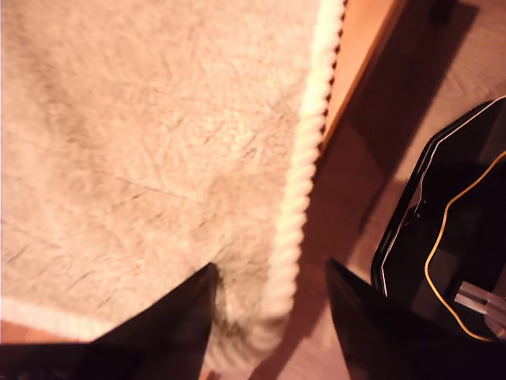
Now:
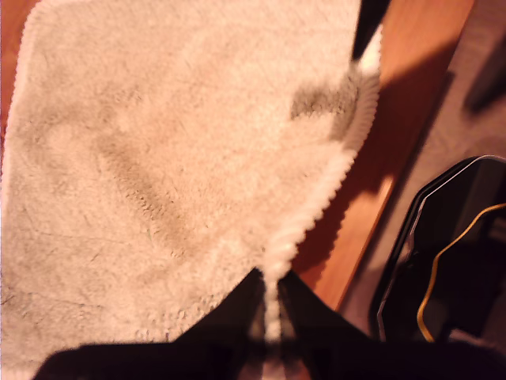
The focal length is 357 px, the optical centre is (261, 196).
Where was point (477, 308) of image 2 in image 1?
[489, 259]
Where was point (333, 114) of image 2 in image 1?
out of view
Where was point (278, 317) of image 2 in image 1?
moved
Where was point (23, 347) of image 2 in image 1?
out of view
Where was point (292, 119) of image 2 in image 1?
out of view
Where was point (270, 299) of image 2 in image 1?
moved
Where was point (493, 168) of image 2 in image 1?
out of view
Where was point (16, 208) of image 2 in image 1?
out of view
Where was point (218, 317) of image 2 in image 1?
on the gripper
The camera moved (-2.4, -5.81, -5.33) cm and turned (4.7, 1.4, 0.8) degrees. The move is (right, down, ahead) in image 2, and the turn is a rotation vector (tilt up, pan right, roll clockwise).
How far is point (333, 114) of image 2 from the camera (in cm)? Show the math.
Match in image 1: out of view, so can't triangulate
Estimated depth ≈ 21.7 cm
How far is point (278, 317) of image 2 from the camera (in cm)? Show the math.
Match in image 1: it moved, so can't triangulate
Estimated depth ≈ 11.3 cm
